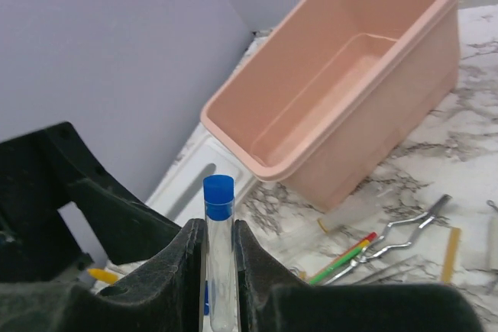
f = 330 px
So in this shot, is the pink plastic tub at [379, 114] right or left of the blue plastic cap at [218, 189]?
right
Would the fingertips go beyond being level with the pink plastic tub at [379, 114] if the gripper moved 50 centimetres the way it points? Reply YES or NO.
YES
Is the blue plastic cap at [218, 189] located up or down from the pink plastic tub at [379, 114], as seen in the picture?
down
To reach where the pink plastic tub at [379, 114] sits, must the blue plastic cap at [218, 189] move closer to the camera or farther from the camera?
farther
